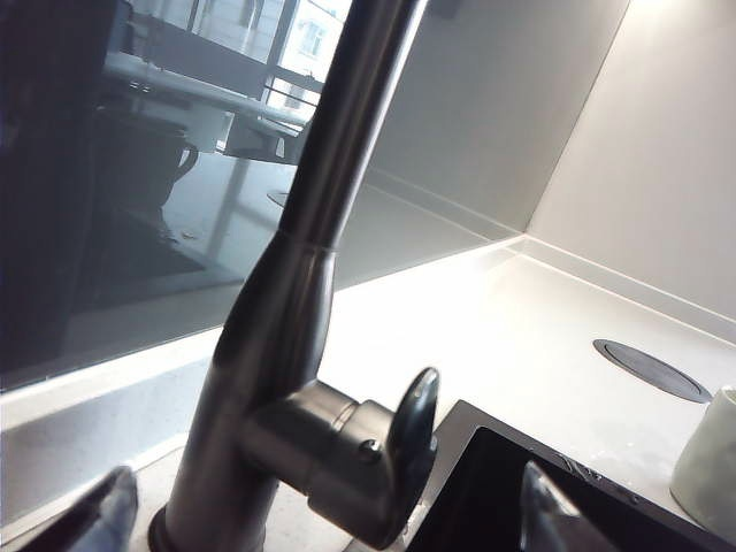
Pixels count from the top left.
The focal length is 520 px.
### To move the view from the mug at column 704, row 477 over to the faucet at column 269, row 424, should the frame pan right or left?
Options: right | left
left

### If I tell a helper to swap the faucet at column 269, row 424 with the mug at column 704, row 477, in which direction would they carry the mug at column 704, row 477 across the image, left or right?
Options: right | left
left

### If a cord tied at the lens exactly reached the mug at column 704, row 477, would it be too short for the faucet at column 269, row 424?
Options: yes | no
no

